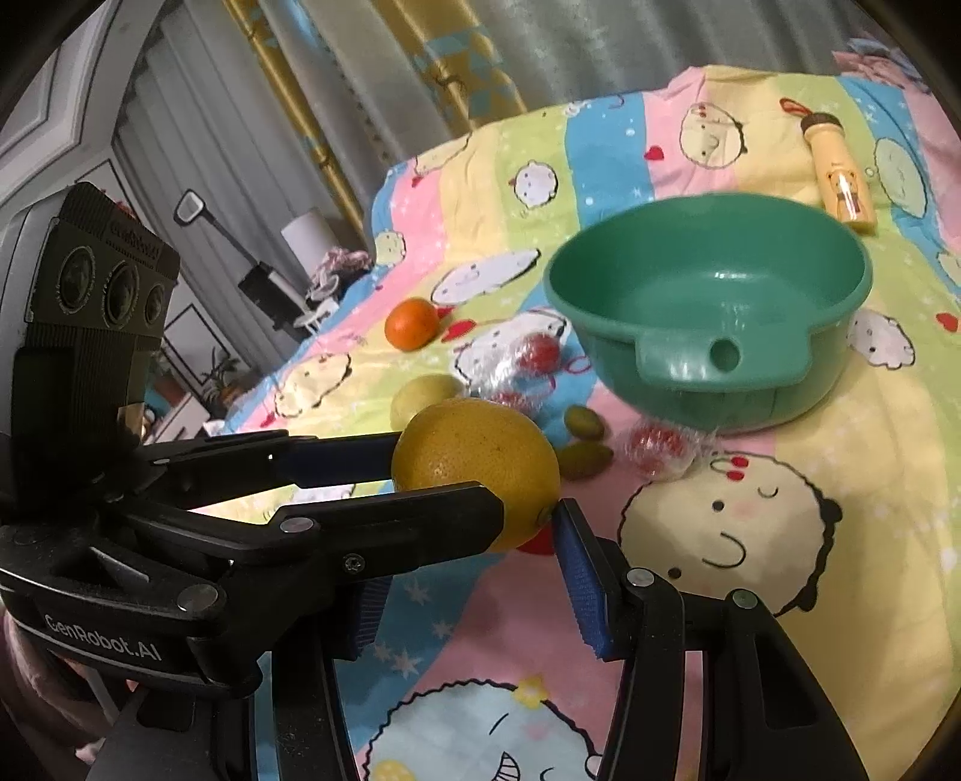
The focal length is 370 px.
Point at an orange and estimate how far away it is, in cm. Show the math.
Pixel: (412, 324)
Opposite edges: (392, 345), (432, 304)
Span in pixels = sqrt((432 - 392)^2 + (345 - 304)^2) = 57 px
Actual span ≈ 6.4 cm
Depth = focal length * actual span / span in pixels = 370 * 6.4 / 57 = 41.5 cm
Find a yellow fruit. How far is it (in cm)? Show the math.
Pixel: (462, 440)
Opposite edges: (411, 419), (550, 511)
Span in pixels = sqrt((550 - 411)^2 + (511 - 419)^2) = 167 px
Actual span ≈ 5.3 cm
Depth = focal length * actual span / span in pixels = 370 * 5.3 / 167 = 11.7 cm
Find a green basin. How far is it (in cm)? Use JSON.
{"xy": [712, 310], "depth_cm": 23.5}
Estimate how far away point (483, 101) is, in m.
0.730
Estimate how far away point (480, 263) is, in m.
0.537
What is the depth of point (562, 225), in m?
0.500
